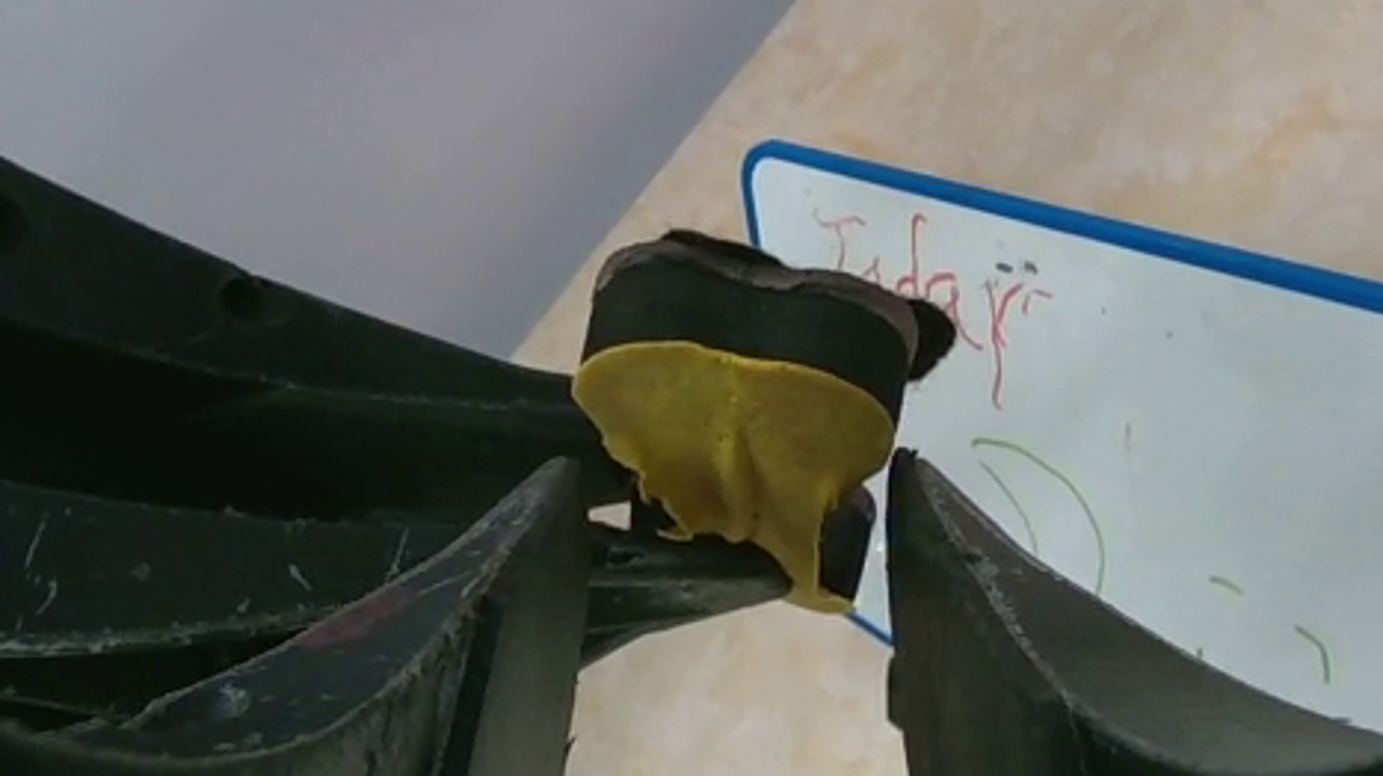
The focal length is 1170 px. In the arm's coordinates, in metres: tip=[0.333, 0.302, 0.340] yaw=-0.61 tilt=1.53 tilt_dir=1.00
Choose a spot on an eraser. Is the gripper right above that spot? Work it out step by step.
Eraser: at (727, 413)
Where the gripper would land: (740, 481)
Gap right in the picture: about 0.006 m
Gap up in the picture: about 0.003 m
Picture right, in the arm's axes = (cos(yaw), sin(yaw)) = (cos(-0.61), sin(-0.61)) = (0.820, -0.573)
Picture up, in the arm's axes = (-sin(yaw), cos(yaw)) = (0.573, 0.820)
Move = gap right * picture right + gap up * picture up = 0.006 * (0.820, -0.573) + 0.003 * (0.573, 0.820) = (0.007, -0.001) m
Goal = tip + move = (0.333, 0.302) + (0.007, -0.001) = (0.340, 0.301) m
Length of the move = sqrt(0.007^2 + (-0.001)^2) = 0.007 m
Lined up (within 0.02 m)? 0.007 < 0.02, so yes
